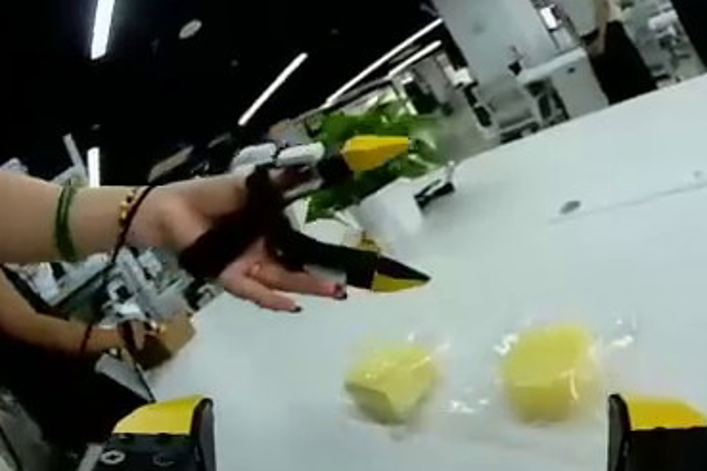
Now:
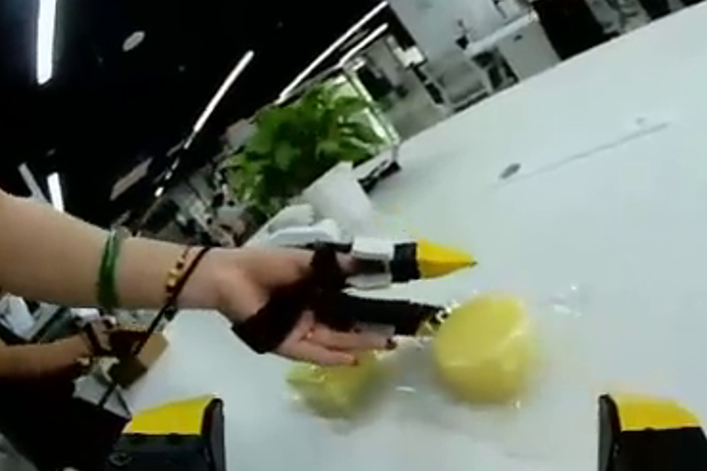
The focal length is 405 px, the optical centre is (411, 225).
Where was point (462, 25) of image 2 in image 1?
[516, 51]
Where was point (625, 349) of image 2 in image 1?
[676, 381]
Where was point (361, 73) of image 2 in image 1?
[408, 88]
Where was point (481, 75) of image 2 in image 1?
[531, 104]
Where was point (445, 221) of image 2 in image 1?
[501, 248]
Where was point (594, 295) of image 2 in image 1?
[650, 331]
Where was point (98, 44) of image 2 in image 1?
[155, 29]
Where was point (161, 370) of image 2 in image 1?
[185, 357]
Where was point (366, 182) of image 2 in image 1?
[421, 199]
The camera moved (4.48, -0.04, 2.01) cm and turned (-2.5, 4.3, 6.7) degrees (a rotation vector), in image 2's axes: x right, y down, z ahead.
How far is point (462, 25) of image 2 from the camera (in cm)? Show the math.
In image 1: (516, 51)
Lens distortion: too large to triangulate
Depth by eye ≈ 491.1 cm
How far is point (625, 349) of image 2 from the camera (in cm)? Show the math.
In image 1: (676, 381)
Lens distortion: too large to triangulate
Depth by eye ≈ 22.8 cm
